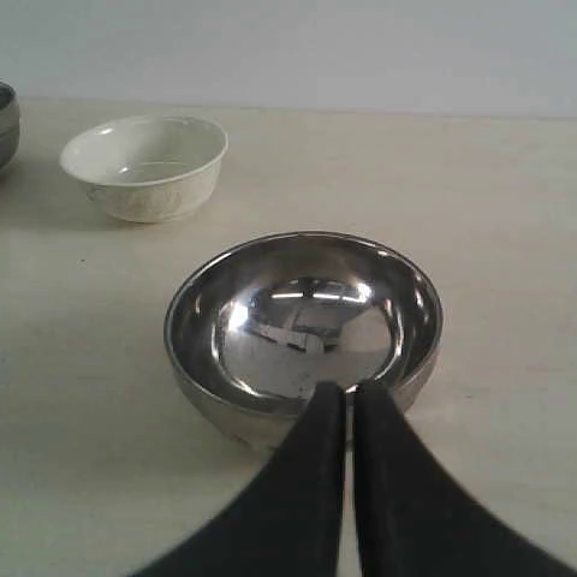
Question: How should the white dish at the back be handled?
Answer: Gently, as it may chip

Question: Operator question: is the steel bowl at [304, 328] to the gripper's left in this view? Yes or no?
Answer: Yes

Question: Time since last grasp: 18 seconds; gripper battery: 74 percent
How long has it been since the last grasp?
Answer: 18 seconds

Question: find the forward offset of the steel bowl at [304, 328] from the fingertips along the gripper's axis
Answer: About 21 centimetres

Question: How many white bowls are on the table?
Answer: One

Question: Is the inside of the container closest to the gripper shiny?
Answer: Yes, it is

